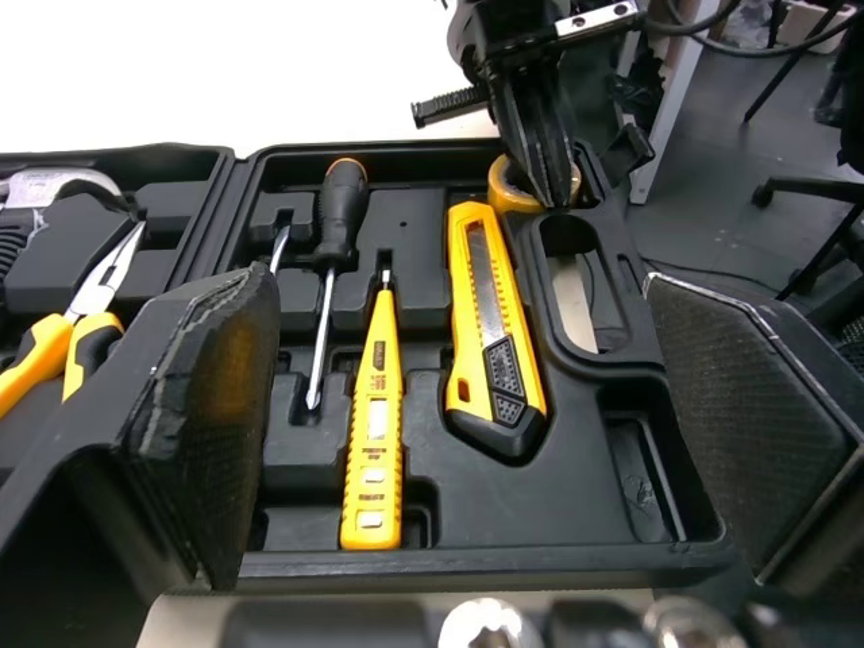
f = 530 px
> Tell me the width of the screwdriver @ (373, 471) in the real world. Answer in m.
0.017 m
